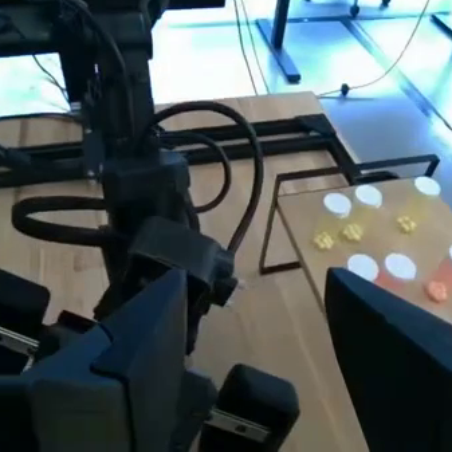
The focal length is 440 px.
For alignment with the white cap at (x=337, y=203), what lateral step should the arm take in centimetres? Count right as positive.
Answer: +9.8
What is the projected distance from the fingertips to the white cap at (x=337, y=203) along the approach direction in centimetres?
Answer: 29.4
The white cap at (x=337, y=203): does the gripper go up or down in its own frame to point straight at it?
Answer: down
